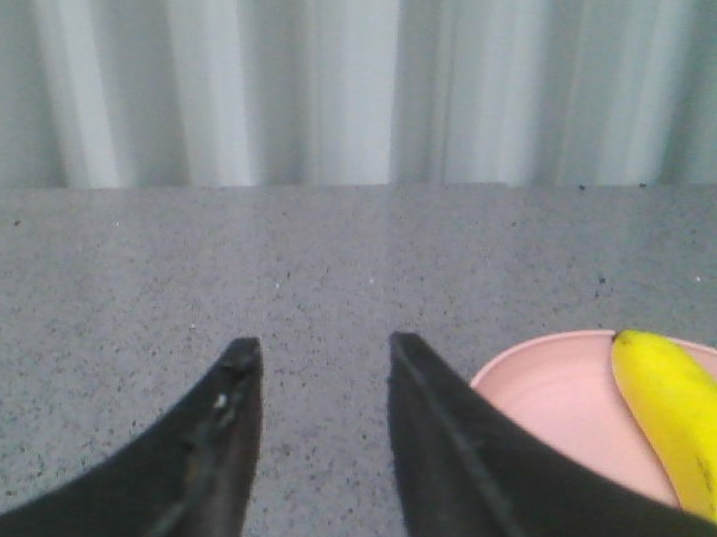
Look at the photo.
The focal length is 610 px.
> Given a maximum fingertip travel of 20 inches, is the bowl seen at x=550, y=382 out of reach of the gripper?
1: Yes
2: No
2: No
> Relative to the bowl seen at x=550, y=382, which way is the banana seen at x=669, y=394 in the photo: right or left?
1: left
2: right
2: right
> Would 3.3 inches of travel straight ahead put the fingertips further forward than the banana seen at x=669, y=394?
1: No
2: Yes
1: No
